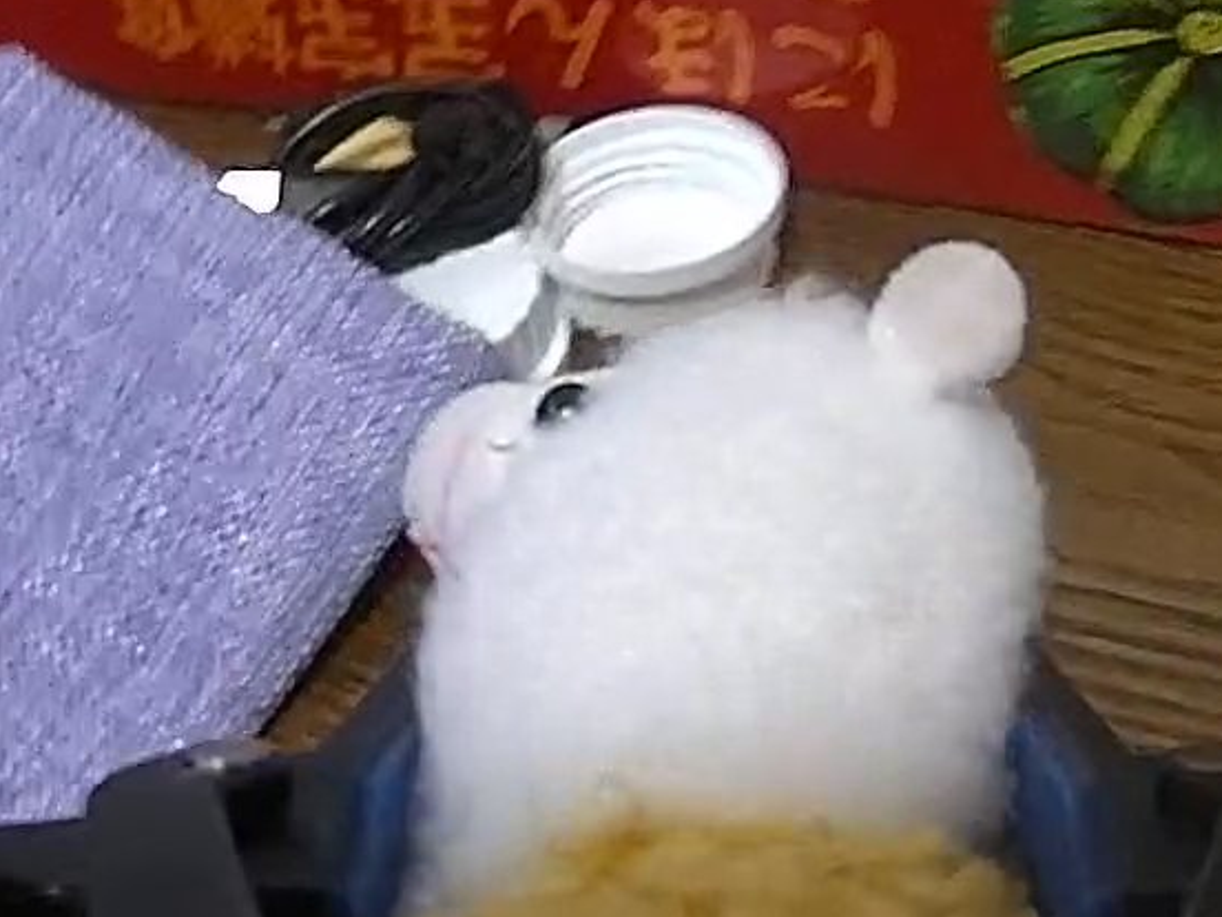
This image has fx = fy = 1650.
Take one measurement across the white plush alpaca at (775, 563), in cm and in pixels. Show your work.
Physical size: about 5.1 cm
Endpoints: (429, 609), (1043, 529)
Size in pixels = sqrt((1043 - 429)^2 + (609 - 529)^2) = 619 px
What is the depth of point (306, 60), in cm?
29.6
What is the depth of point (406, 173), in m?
0.248
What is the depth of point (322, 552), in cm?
21.0
